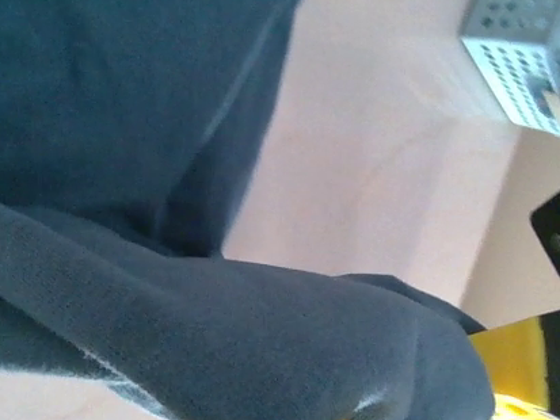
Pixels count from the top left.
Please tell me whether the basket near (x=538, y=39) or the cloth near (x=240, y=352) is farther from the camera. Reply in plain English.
That's the basket.

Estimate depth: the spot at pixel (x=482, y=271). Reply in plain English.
That's 72.2 cm.

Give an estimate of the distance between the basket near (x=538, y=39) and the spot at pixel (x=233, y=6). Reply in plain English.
About 27.4 cm apart.

